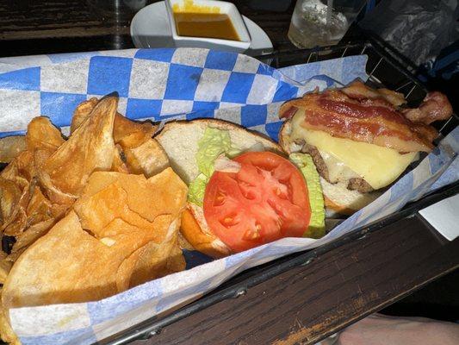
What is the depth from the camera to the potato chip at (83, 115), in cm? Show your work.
Edge pixels: (98, 98), (70, 134)
Real span across the view ≈ 2.9 cm
Span in the image = √((98 − 70)² + (134 − 98)²) = 46 px
Focal length ≈ 400 px
Distance = focal length × real span / span in the image = 400 × 2.9 / 46 = 25.2 cm
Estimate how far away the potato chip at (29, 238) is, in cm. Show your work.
Edge pixels: (8, 252), (55, 218)
Real span across the view ≈ 3.1 cm
Span in the image = √((55 − 8)² + (252 − 218)²) = 58 px
Distance = focal length × real span / span in the image = 400 × 3.1 / 58 = 21.4 cm
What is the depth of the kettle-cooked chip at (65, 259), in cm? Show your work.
Edge pixels: (3, 289), (121, 289)
Real span across the view ≈ 5.5 cm
Span in the image = 121 − 3 = 118 px
Distance = focal length × real span / span in the image = 400 × 5.5 / 118 = 18.6 cm
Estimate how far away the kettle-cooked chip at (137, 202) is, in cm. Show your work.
Edge pixels: (73, 206), (186, 199)
Real span across the view ≈ 5.7 cm
Span in the image = √((186 − 73)² + (206 − 199)²) = 113 px
Distance = focal length × real span / span in the image = 400 × 5.7 / 113 = 20.2 cm
